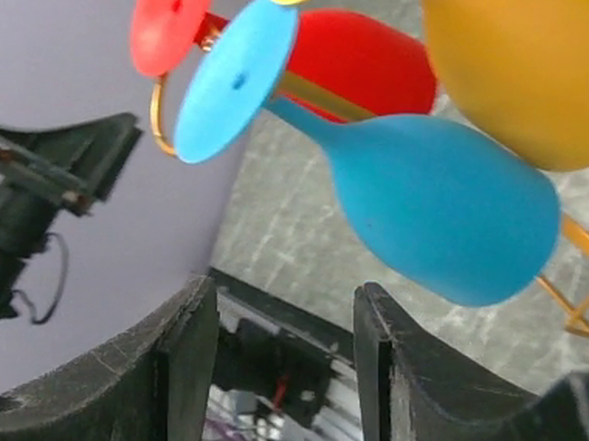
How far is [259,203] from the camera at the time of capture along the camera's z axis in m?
0.871

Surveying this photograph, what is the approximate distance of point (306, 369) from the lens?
2.198 feet

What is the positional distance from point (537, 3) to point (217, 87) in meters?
0.130

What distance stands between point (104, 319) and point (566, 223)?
0.691 meters

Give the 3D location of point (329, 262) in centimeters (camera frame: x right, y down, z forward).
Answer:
(4.0, 4.8, 70.6)

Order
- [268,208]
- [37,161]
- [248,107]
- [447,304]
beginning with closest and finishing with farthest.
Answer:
[248,107]
[37,161]
[447,304]
[268,208]

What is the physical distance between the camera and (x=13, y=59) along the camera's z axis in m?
0.792

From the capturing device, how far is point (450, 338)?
0.537m

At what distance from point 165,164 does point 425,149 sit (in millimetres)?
710

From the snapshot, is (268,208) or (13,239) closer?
(13,239)

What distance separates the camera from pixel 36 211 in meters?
0.521

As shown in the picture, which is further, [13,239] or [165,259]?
[165,259]

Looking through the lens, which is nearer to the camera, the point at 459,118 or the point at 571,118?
the point at 571,118

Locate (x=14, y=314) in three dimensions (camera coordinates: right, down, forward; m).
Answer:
(-0.248, 0.084, 0.544)

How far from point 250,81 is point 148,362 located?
14.8cm

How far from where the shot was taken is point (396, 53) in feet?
1.222

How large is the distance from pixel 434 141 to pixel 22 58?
2.298ft

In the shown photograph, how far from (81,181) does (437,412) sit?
0.489m

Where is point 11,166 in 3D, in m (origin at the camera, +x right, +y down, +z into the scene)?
(-0.233, -0.045, 0.504)

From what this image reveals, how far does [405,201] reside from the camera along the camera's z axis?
25.7 cm

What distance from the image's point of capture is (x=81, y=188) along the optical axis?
1.678 ft

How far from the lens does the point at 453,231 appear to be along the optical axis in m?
0.263

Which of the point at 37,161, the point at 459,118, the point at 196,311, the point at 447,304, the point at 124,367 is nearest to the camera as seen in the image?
the point at 124,367
